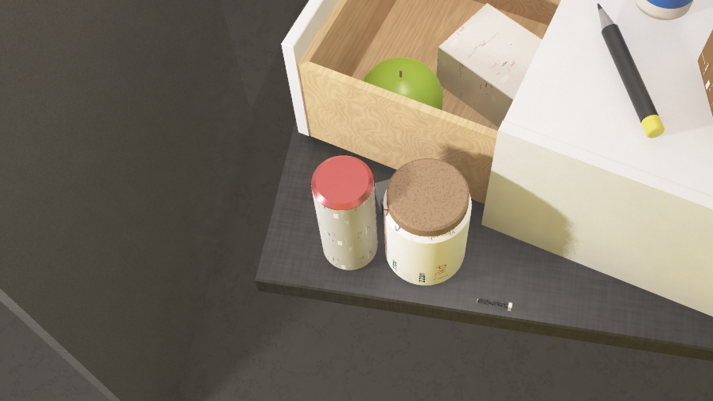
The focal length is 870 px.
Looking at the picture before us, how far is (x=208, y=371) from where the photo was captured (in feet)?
5.62

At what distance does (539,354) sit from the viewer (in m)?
1.70

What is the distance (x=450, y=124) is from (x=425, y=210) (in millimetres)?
84

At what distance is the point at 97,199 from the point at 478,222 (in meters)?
0.59

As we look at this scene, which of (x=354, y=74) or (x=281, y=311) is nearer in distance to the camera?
(x=354, y=74)

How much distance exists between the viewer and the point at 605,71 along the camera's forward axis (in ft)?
2.38

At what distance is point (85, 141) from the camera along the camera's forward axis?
1141 millimetres

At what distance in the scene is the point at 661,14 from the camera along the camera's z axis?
0.74 m

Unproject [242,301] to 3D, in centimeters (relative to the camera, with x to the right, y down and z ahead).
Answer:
(-23.4, 20.6, 178.0)

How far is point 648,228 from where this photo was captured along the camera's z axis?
28.53 inches

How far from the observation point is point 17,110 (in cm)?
96.3

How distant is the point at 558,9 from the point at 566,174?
0.503 feet

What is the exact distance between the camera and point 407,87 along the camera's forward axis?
0.83m

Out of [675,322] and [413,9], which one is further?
[413,9]

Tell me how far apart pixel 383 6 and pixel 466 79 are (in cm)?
14.0

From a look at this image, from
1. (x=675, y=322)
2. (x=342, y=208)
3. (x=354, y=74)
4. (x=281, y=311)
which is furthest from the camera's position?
(x=281, y=311)

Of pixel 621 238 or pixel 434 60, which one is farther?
pixel 434 60

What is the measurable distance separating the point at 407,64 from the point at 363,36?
0.307 ft

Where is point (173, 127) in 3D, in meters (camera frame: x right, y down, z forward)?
(-0.308, -0.123, 1.466)

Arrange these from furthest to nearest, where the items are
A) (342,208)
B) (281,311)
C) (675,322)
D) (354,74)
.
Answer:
(281,311) > (354,74) > (675,322) > (342,208)

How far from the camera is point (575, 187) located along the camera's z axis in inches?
28.45

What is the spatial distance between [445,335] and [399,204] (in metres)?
1.03

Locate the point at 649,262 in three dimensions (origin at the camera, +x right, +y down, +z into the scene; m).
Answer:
(0.260, 0.055, 0.771)
